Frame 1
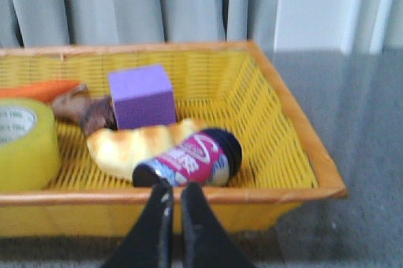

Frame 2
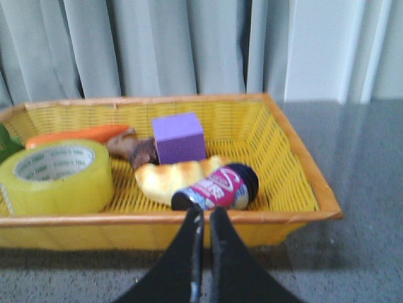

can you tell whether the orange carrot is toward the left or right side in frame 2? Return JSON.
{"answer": "left"}
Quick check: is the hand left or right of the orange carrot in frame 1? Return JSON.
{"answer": "right"}
